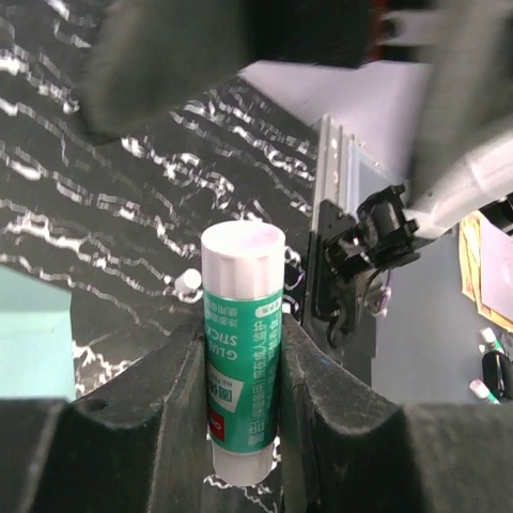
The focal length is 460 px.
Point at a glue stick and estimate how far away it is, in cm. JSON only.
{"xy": [241, 243], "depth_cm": 10.3}
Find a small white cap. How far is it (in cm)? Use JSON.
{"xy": [244, 469], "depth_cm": 11.9}
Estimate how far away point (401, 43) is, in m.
0.141
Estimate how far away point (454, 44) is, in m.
0.072
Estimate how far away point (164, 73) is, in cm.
11.2
